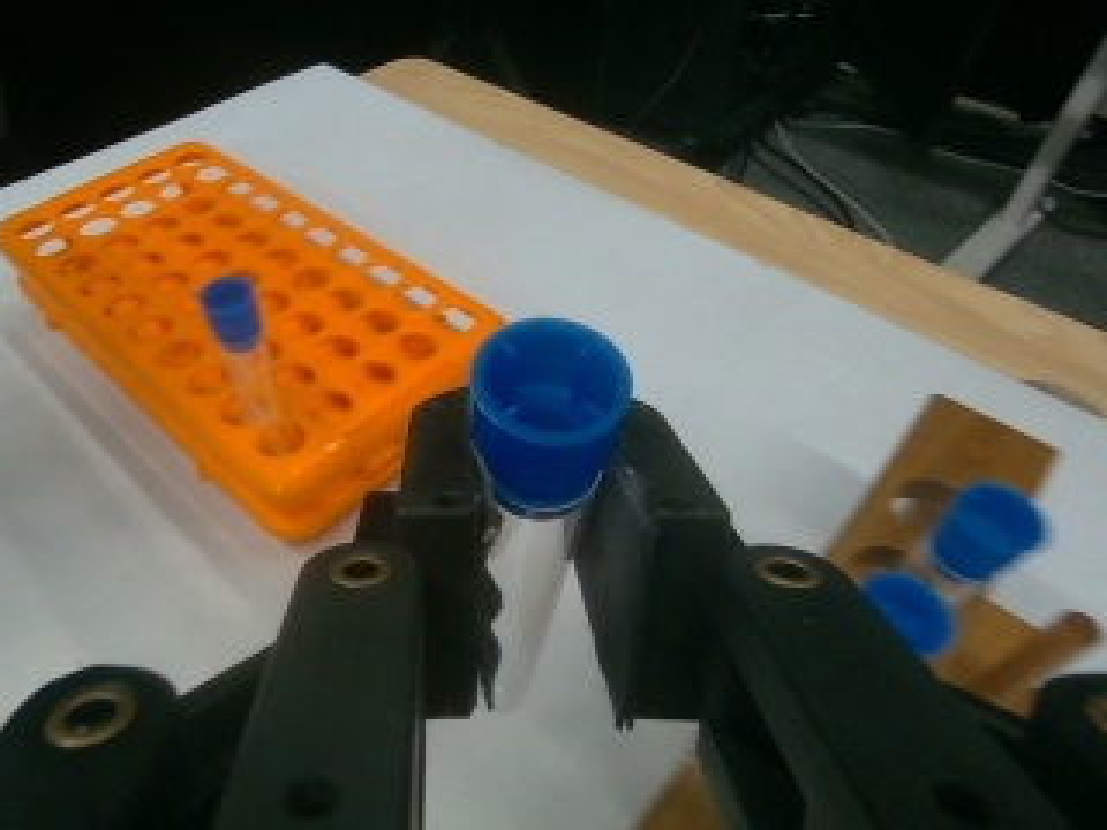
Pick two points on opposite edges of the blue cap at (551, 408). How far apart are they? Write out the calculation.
True size: about 1.8 cm
Edge pixels: (551, 319), (551, 510)
Apparent size = 510 - 319 = 191 px
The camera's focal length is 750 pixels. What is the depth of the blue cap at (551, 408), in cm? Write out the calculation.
Depth = focal length * true size / apparent size = 750 * 1.8 / 191 = 7.1 cm
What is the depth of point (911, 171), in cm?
164.6
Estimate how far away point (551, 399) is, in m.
0.074
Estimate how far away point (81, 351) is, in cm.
36.5
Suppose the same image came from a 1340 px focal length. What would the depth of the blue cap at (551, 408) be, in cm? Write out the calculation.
Depth = focal length * true size / apparent size = 1340 * 1.8 / 191 = 12.6 cm
